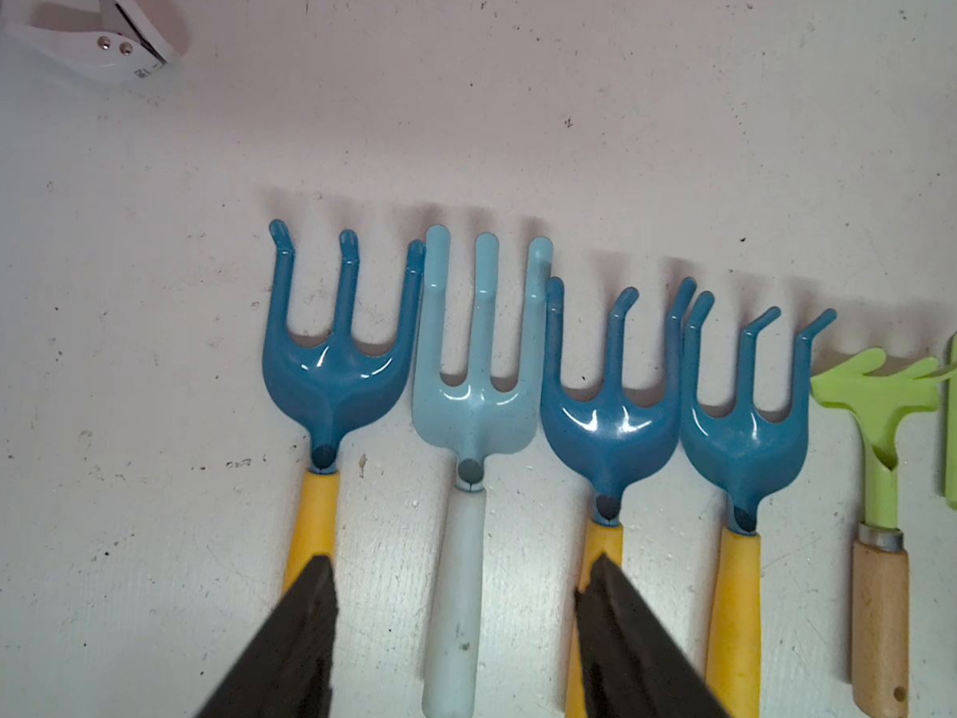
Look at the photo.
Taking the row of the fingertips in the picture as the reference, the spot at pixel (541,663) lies below it.
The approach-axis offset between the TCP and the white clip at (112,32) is 0.197 meters.
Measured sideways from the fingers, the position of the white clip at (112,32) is 0.152 meters left.
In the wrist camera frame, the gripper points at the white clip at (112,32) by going up.
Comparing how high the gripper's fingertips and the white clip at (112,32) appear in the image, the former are lower.
